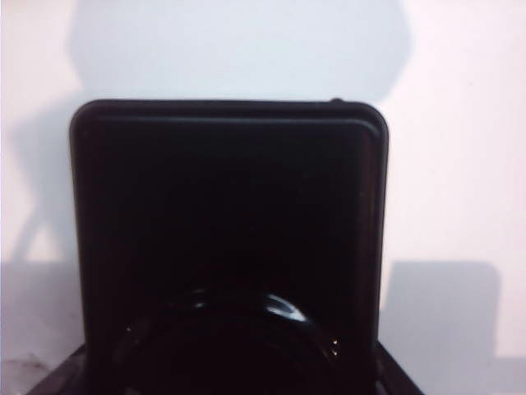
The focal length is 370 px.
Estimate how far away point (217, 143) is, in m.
0.08
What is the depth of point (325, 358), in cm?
8.0
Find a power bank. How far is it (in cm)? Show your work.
Location: (228, 222)
Opposite edges: (79, 247), (381, 247)
Apparent size = 381 - 79 = 302 px
Actual size: about 7.0 cm
Distance = focal length * actual size / apparent size = 370 * 7.0 / 302 = 8.6 cm
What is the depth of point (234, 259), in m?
0.08
